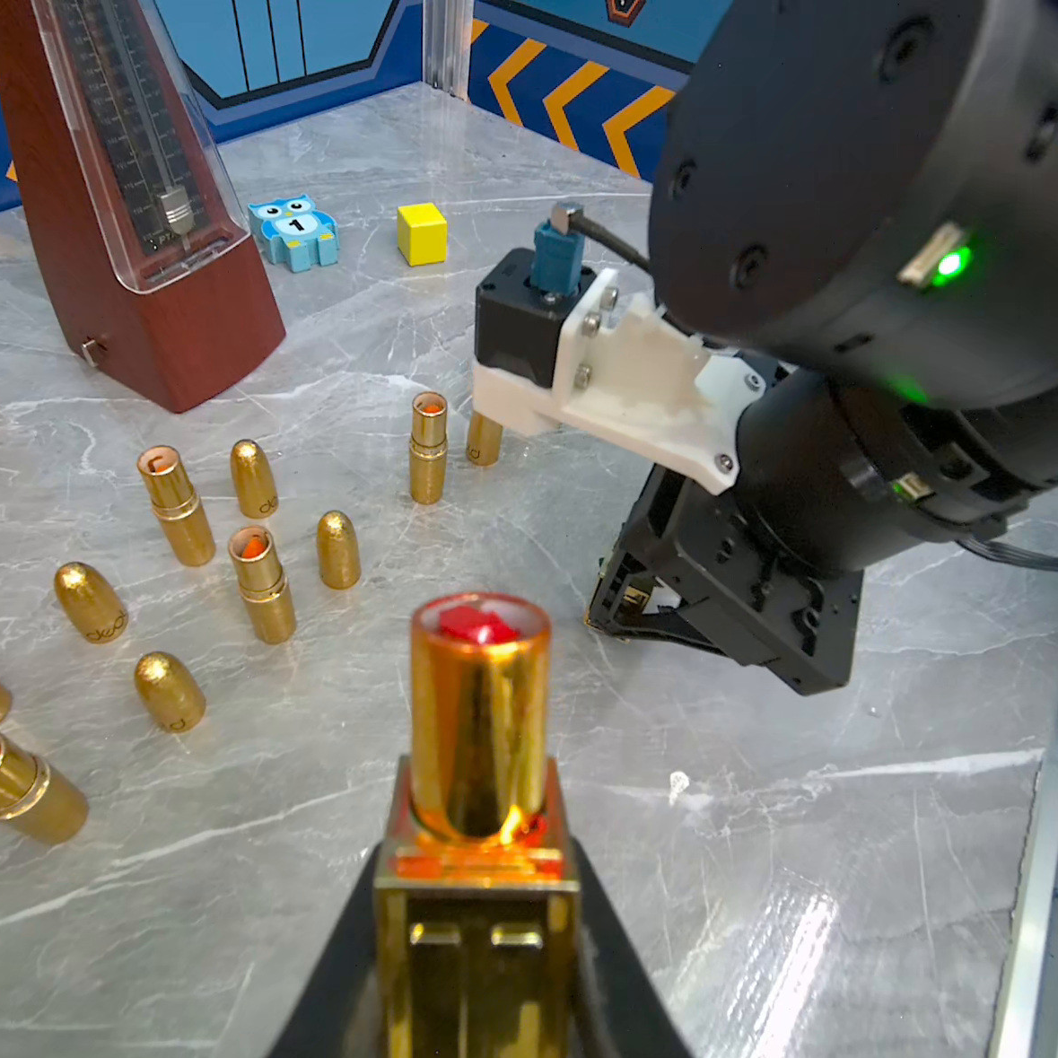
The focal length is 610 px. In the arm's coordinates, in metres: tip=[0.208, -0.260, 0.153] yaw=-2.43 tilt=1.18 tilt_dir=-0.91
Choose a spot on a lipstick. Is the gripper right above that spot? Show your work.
Lipstick: pixel (480, 728)
Where the gripper would land: (480, 867)
Error right in the image ~ -0.004 m
Error up in the image ~ 0.003 m
Image right, in the arm's axes = (cos(yaw), sin(yaw)) = (cos(-2.43), sin(-2.43)) = (-0.757, -0.653)
Image up, in the arm's axes = (-sin(yaw), cos(yaw)) = (0.653, -0.757)
Move = error right * image right + error up * image up = -0.004 * (-0.757, -0.653) + 0.003 * (0.653, -0.757) = (0.005, 0.000) m
New position = tip + move = (0.208, -0.260) + (0.005, 0.000) = (0.213, -0.260) m
Length of the move = sqrt(0.005**2 + 0.000**2) = 0.005 m
Lined up (within 0.02 m)? 0.005 < 0.02, so yes
